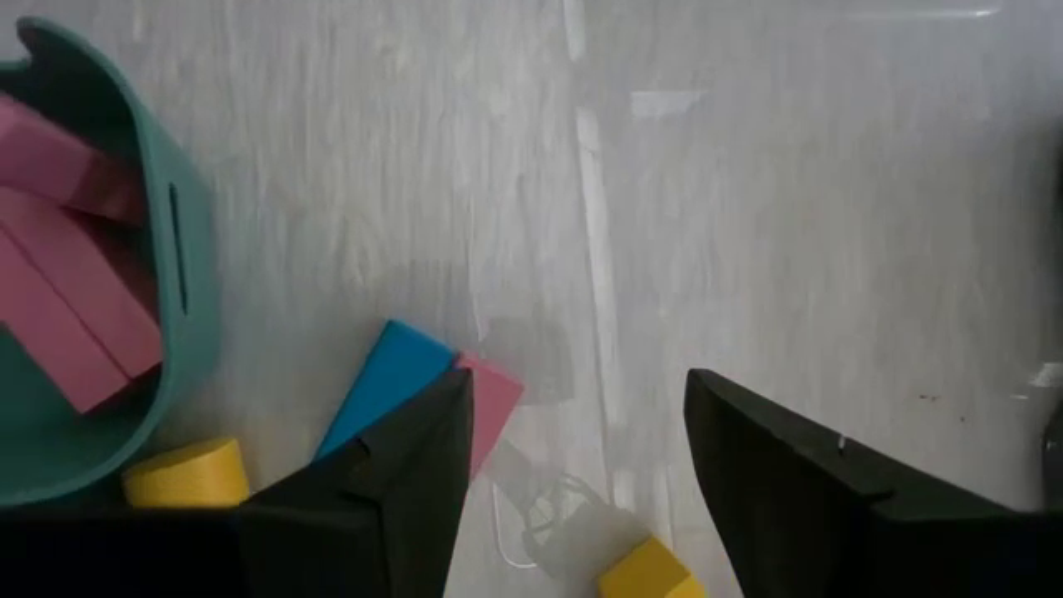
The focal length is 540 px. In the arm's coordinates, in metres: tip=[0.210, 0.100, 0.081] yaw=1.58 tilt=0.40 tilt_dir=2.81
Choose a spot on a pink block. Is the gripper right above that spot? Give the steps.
Pink block: at (487, 399)
Where the gripper would land: (527, 352)
Gap right in the picture ≈ -0.015 m
Gap up in the picture ≈ -0.015 m
Picture right, in the arm's axes = (cos(yaw), sin(yaw)) = (cos(1.58), sin(1.58)) = (-0.009, 1.000)
Picture up, in the arm's axes = (-sin(yaw), cos(yaw)) = (-1.000, -0.009)
Move = gap right × picture right + gap up × picture up = -0.015 × (-0.009, 1.000) + (-0.015) × (-1.000, -0.009) = (0.015, -0.015) m
Goal = tip + move = (0.210, 0.100) + (0.015, -0.015) = (0.225, 0.085) m
Distance to move = √(0.015² + (-0.015)²) = 0.021 m
Lined up (within 0.02 m)? 0.021 ≥ 0.02, so no
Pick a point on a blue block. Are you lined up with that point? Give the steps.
Blue block: at (382, 386)
Where the gripper would land: (527, 352)
Gap right in the picture ≈ -0.049 m
Gap up in the picture ≈ -0.010 m
Picture right, in the arm's axes = (cos(yaw), sin(yaw)) = (cos(1.58), sin(1.58)) = (-0.009, 1.000)
Picture up, in the arm's axes = (-sin(yaw), cos(yaw)) = (-1.000, -0.009)
Move = gap right × picture right + gap up × picture up = -0.049 × (-0.009, 1.000) + (-0.010) × (-1.000, -0.009) = (0.010, -0.049) m
Goal = tip + move = (0.210, 0.100) + (0.010, -0.049) = (0.220, 0.051) m
Distance to move = √(0.010² + (-0.049)²) = 0.050 m
Lined up (within 0.02 m)? 0.050 ≥ 0.02, so no
